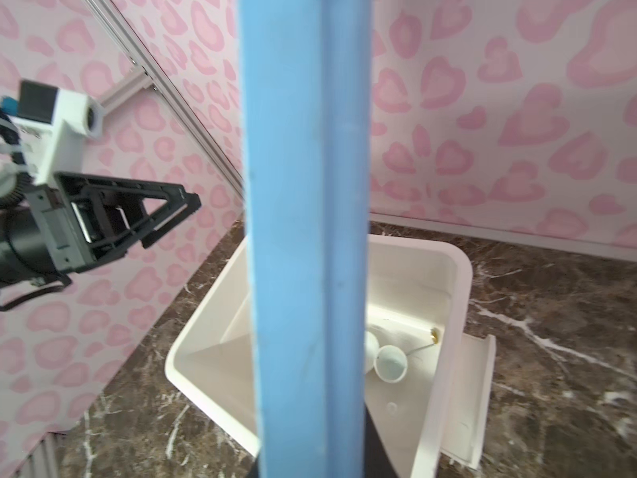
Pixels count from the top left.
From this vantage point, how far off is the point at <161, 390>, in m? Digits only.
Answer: 0.55
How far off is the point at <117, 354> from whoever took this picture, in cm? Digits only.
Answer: 70
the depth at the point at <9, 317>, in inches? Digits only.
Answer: 22
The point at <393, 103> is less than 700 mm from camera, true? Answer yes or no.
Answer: yes
